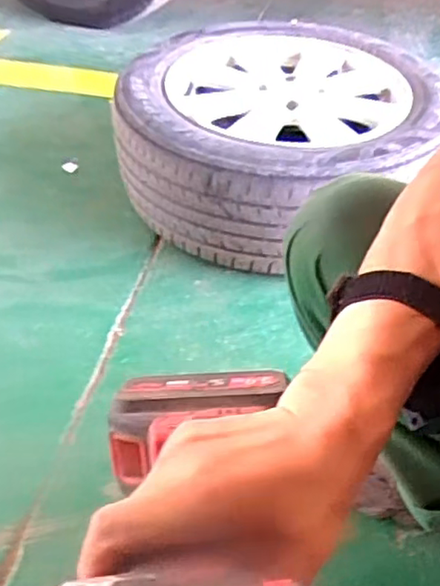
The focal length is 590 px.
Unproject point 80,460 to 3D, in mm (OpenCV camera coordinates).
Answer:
(-167, 207, 726)

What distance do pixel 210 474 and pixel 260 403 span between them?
0.413 feet

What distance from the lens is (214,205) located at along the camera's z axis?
90.7 cm

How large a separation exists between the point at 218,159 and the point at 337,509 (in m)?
0.681

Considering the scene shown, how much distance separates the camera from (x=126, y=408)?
375 millimetres

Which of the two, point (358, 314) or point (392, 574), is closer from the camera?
point (358, 314)

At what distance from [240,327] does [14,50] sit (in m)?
1.154

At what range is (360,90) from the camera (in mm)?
1097

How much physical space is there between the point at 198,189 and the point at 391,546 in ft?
1.847

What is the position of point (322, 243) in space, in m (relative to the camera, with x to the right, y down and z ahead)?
(0.072, -0.032, 0.415)

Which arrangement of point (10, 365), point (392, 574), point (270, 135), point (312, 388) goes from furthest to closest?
point (270, 135) → point (10, 365) → point (392, 574) → point (312, 388)

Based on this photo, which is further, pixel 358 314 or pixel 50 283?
pixel 50 283

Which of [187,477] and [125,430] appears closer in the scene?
[187,477]

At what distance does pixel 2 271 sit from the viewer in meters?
1.014

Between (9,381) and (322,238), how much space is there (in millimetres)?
573

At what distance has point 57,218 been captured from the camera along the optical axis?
112.9 centimetres

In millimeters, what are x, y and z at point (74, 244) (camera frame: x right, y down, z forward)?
(-238, -74, 1068)

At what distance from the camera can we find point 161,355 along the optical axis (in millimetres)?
856

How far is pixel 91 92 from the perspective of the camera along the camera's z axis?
4.938ft

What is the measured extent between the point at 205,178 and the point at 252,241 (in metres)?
0.113

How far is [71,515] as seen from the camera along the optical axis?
2.179 feet

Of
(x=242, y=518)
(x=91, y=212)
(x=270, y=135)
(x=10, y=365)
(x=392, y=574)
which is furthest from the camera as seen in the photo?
(x=91, y=212)

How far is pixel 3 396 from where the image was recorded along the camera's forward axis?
81.9 cm
